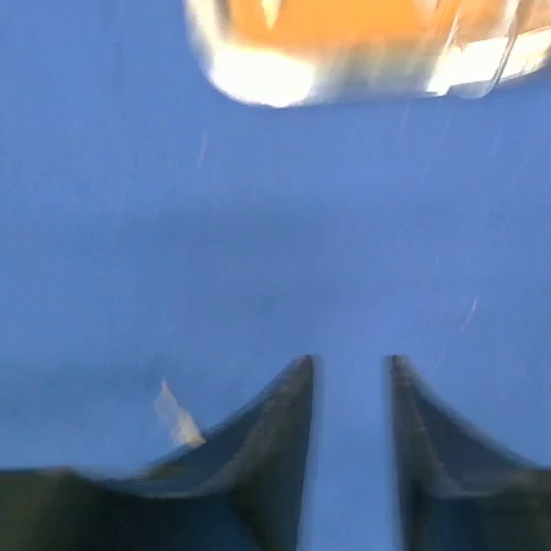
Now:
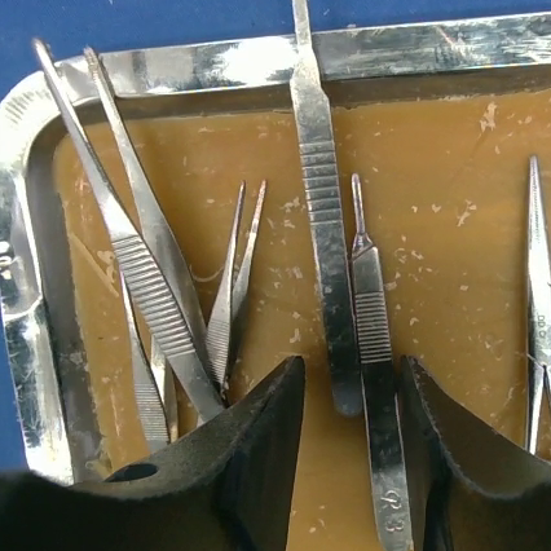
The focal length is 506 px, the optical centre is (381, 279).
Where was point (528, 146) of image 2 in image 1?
out of view
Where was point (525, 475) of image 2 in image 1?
on the gripper
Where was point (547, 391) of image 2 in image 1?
out of view
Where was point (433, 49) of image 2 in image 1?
out of view
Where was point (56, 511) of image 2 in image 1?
on the gripper
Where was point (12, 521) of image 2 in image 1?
on the gripper
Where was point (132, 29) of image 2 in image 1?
out of view
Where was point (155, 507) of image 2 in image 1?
on the gripper
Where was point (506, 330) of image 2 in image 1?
out of view
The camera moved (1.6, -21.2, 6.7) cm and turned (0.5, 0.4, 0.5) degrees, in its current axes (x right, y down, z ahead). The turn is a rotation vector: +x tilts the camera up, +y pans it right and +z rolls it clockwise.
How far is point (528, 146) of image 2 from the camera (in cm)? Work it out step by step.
In image 1: out of view, so can't triangulate
Depth ≈ 13.8 cm
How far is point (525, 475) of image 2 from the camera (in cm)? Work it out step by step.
In image 1: it moves with the camera, so can't triangulate
Depth ≈ 6.7 cm
